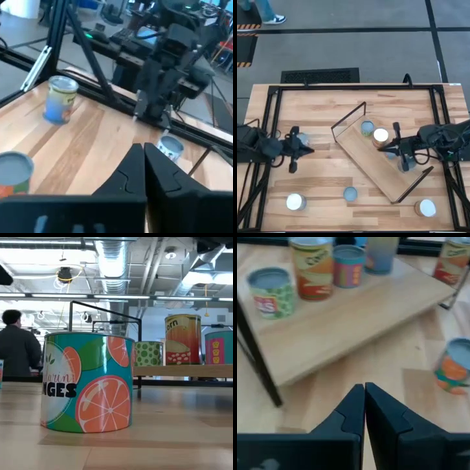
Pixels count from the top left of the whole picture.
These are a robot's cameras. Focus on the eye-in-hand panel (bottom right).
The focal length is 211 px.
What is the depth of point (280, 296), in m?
0.313
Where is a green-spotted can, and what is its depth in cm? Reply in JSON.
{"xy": [270, 293], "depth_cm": 30.3}
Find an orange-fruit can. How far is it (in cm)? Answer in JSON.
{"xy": [463, 365], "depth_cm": 27.8}
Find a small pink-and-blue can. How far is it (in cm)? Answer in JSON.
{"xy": [348, 266], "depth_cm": 37.7}
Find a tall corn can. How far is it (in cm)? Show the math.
Location: (312, 266)
Endpoints: (294, 268), (333, 268)
Size in pixels = 333 − 294 = 39 px
True size ≈ 6.3 cm
Depth = focal length × true size ÷ size in pixels = 211 × 6.3 ÷ 39 = 34.1 cm
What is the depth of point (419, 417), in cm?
6.9
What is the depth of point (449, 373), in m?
0.298
